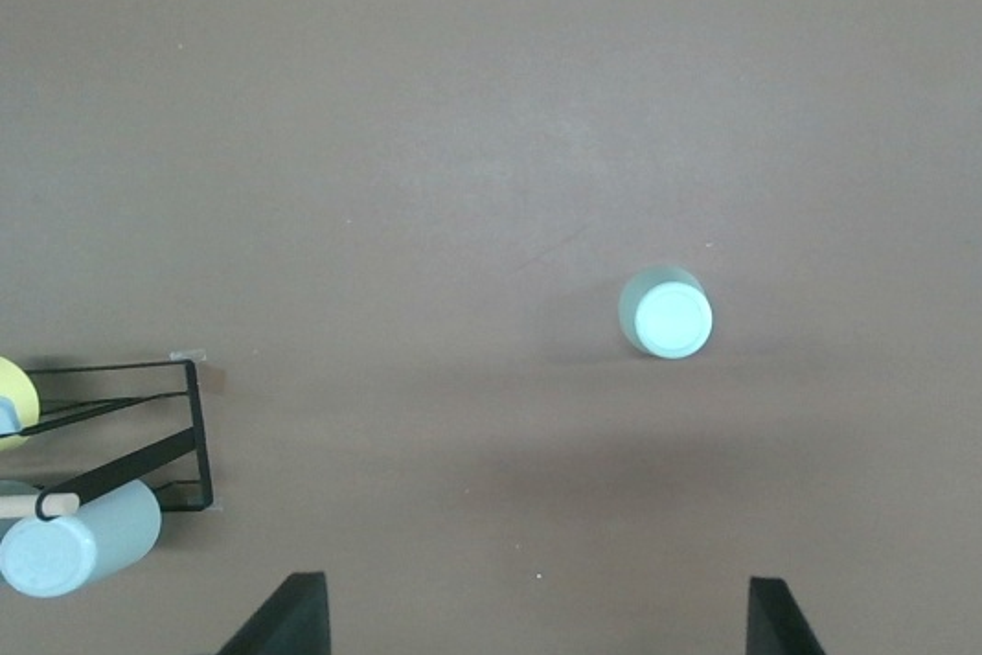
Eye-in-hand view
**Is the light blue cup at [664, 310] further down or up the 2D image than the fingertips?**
The light blue cup at [664, 310] is further up in the 2D image.

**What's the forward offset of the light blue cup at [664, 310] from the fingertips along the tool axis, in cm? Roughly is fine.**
The light blue cup at [664, 310] is 35 cm ahead.

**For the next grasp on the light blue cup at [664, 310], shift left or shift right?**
Looks like right.

